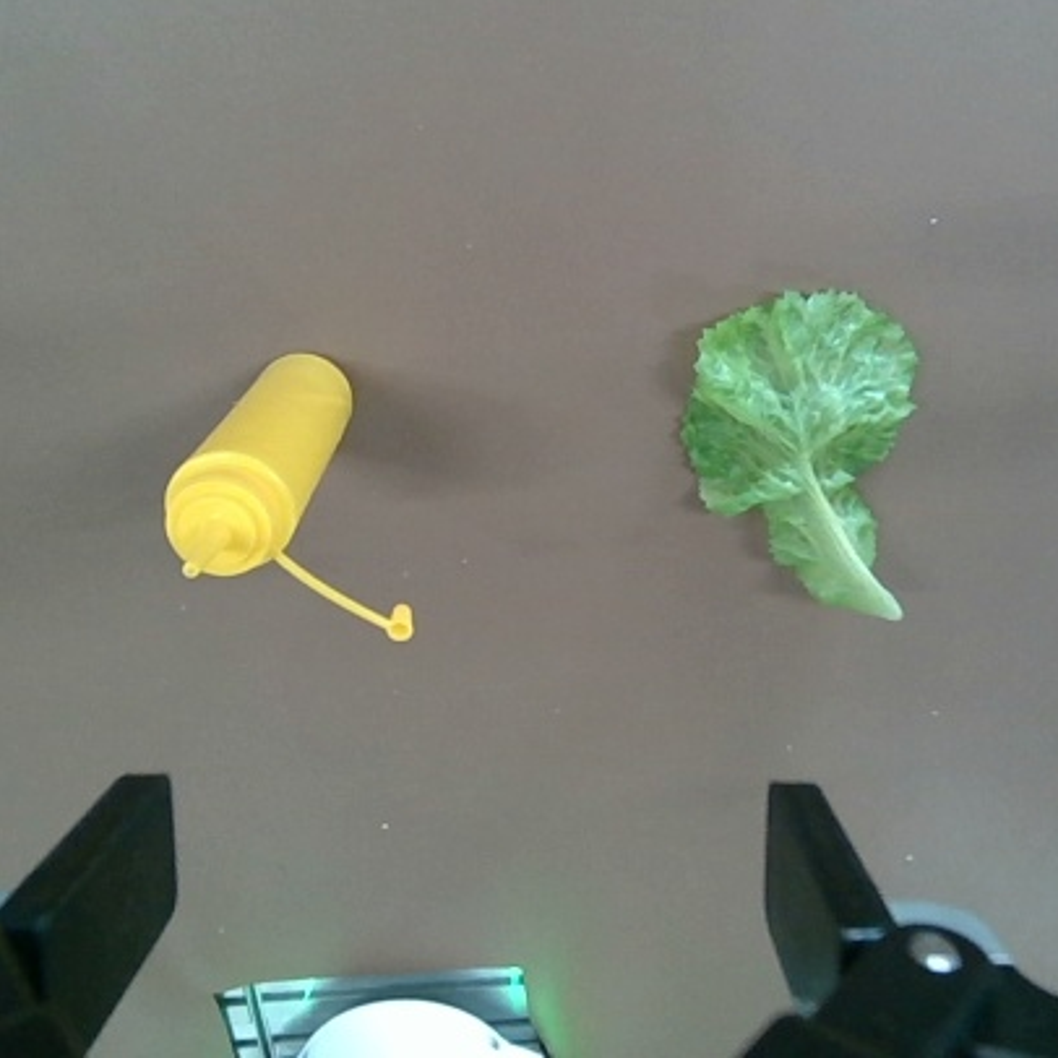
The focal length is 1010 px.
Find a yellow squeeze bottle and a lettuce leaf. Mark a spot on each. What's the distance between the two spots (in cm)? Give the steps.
Yellow squeeze bottle: pixel (235, 499), depth: about 35.5 cm
Lettuce leaf: pixel (796, 407), depth: about 48.4 cm
Difference in the image plane: about 23.2 cm
Depth difference = 48.4 - 35.5 = 12.9 cm
Straight-line distance = sqrt(difference in the image plane^2 + depth difference^2) = sqrt(23.2^2 + 12.9^2) = 26.5 cm
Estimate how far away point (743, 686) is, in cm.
56.5
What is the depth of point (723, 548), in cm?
53.3
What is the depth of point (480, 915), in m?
0.624
